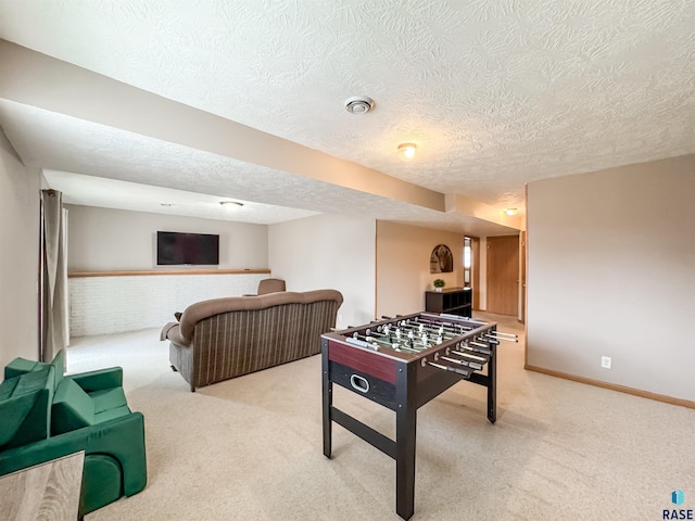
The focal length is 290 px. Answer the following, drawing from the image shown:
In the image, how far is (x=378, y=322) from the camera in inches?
94.3

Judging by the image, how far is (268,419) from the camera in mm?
2348

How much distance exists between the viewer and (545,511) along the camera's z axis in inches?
58.5

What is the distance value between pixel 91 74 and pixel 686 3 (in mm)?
2790

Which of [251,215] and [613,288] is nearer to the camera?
[613,288]

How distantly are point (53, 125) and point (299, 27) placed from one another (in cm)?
151

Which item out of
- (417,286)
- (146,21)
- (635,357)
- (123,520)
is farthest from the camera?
(417,286)

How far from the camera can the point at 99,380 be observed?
219 centimetres

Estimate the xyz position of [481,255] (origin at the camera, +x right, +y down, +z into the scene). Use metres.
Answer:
(3.58, -0.13, 7.63)

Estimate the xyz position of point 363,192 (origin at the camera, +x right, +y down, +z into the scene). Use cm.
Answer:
(17, -72, 305)

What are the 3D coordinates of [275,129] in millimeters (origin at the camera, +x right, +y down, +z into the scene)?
(-557, -1010, 2207)

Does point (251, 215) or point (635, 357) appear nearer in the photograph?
point (635, 357)

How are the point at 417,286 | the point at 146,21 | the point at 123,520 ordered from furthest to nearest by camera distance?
1. the point at 417,286
2. the point at 123,520
3. the point at 146,21

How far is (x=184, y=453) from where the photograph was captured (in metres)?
1.94

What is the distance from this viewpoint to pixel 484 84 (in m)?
1.63

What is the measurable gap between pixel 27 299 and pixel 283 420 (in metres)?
2.33

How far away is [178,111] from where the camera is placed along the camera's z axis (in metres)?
1.87

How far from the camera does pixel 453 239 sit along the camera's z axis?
6820mm

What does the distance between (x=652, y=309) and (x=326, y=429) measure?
3257mm

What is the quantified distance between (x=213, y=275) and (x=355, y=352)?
5.45m

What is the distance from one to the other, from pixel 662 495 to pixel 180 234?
7010 mm

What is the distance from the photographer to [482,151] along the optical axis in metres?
2.57
